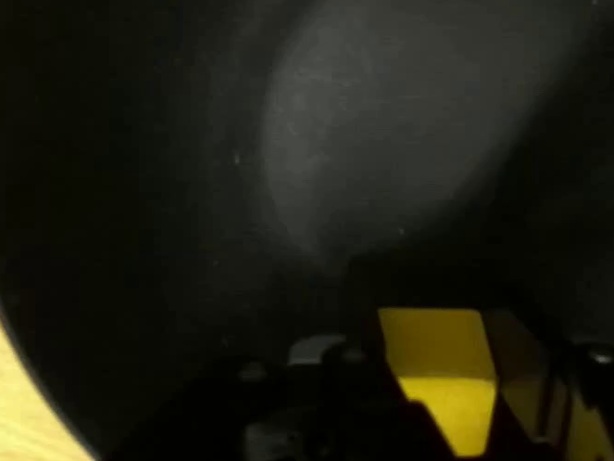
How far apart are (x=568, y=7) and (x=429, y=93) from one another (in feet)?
0.114

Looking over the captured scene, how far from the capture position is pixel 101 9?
0.124 m

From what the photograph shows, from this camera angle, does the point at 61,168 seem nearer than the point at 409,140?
Yes

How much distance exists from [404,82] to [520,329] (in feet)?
0.208

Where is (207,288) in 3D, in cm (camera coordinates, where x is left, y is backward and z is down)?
(2.3, -15.8, 1.4)

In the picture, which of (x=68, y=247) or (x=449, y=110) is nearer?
(x=68, y=247)

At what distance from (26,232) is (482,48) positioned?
0.348 ft

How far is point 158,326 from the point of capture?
0.482 ft

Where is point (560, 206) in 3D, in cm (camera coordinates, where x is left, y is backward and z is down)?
(-6.2, -16.4, -0.6)

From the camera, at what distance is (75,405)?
126mm

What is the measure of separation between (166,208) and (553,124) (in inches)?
3.63

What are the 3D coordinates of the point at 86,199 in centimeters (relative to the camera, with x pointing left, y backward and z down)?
(4.3, -13.4, -0.6)

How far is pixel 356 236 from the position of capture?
175 mm

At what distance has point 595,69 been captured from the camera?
0.156 meters

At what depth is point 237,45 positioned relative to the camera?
15.5 centimetres

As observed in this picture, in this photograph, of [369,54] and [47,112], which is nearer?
[47,112]

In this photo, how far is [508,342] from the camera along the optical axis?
0.495 ft

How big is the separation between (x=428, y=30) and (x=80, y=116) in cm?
8.0

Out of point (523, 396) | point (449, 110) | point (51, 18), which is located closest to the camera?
point (51, 18)

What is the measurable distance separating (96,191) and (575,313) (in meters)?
0.115

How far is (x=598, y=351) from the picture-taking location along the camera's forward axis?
0.415 ft

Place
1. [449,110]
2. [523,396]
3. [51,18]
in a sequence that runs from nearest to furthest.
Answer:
1. [51,18]
2. [523,396]
3. [449,110]

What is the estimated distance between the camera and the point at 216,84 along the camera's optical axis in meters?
0.155
